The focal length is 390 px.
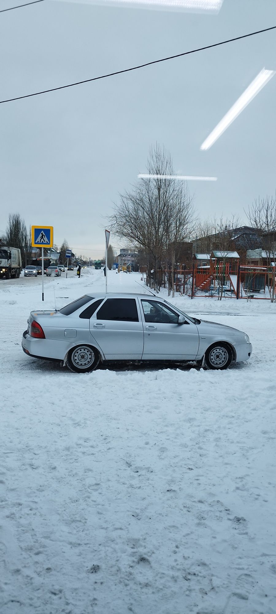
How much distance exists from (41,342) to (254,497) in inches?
167

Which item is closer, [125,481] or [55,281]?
[125,481]

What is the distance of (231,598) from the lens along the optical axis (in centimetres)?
220

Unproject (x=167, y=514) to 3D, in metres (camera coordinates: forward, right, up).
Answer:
(2.92, 0.22, -1.55)

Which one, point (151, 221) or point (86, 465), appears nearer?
point (86, 465)

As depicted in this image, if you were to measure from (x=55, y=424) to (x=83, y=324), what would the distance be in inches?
93.0

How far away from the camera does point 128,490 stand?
3.21 m

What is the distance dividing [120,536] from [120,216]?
2775 cm

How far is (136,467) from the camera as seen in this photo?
11.7 ft

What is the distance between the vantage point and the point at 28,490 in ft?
10.4

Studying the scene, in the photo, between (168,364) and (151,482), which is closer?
(151,482)

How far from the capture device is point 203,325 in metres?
6.96

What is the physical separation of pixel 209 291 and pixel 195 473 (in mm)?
23621

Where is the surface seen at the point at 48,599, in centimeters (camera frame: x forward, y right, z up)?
(218, -50, -164)

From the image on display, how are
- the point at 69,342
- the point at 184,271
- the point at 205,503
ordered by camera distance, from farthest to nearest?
the point at 184,271
the point at 69,342
the point at 205,503

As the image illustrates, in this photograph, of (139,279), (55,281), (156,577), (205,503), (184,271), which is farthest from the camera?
(139,279)

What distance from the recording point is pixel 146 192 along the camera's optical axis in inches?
1070

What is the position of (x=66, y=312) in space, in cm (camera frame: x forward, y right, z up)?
(693, -128, -10)

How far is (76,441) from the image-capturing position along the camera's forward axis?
4.04 meters

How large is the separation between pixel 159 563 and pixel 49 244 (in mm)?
14606

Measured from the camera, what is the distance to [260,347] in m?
9.07

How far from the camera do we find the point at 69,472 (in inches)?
136

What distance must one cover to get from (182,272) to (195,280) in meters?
1.96
